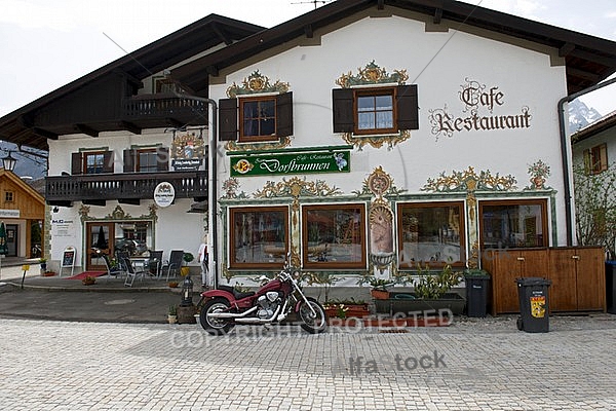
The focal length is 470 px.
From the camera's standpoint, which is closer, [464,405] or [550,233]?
[464,405]

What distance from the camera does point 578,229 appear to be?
11375 millimetres

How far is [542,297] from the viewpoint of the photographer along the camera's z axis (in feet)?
26.4

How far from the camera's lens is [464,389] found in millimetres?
5195

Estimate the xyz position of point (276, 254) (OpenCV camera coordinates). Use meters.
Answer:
(-0.78, 1.22, 11.79)

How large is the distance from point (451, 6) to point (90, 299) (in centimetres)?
1159

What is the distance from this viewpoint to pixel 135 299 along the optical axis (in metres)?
12.4

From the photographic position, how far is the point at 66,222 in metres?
17.5

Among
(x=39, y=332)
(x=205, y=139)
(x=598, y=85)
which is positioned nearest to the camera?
(x=39, y=332)

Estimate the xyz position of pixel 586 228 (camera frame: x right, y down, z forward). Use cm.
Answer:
(678, 56, 1151)

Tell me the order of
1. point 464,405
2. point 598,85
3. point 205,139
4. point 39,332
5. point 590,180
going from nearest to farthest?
point 464,405 → point 39,332 → point 598,85 → point 590,180 → point 205,139

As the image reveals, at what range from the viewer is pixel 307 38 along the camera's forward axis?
38.6 feet

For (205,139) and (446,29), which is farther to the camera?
(205,139)

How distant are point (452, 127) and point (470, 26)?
2468 mm

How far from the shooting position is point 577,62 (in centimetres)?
1130

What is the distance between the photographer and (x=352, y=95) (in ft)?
37.4

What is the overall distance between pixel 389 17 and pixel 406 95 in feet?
6.57

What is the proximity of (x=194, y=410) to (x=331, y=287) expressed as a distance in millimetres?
6867

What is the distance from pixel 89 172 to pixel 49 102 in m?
2.74

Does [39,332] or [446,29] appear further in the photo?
[446,29]

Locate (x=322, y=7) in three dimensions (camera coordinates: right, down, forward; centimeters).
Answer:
(35, -465, 1114)

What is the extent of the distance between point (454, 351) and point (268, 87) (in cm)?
783

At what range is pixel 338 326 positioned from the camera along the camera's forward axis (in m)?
8.73
